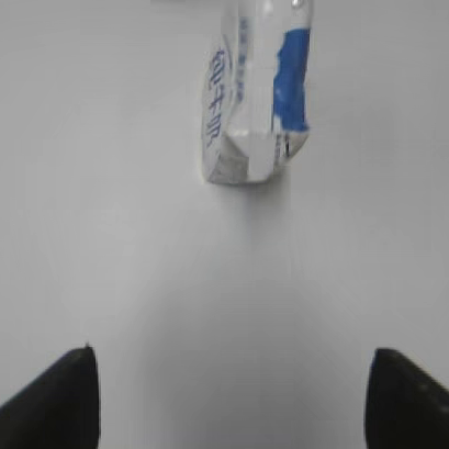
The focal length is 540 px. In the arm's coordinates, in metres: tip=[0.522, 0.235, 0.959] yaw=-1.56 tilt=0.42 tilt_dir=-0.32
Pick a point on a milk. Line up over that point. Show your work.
Milk: pixel (254, 109)
Where the gripper would land: (181, 318)
Error right in the image ≈ 0.020 m
Error up in the image ≈ 0.089 m
Image right, in the arm's axes = (cos(yaw), sin(yaw)) = (cos(-1.56), sin(-1.56)) = (0.011, -1.000)
Image up, in the arm's axes = (-sin(yaw), cos(yaw)) = (1.000, 0.011)
Move = error right × image right + error up × image up = 0.020 × (0.011, -1.000) + 0.089 × (1.000, 0.011) = (0.089, -0.019) m
Goal = tip + move = (0.522, 0.235) + (0.089, -0.019) = (0.611, 0.216) m
Distance to move = √(0.089² + (-0.019)²) = 0.091 m
Lined up already (within 0.02 m)? 0.091 ≥ 0.02, so no
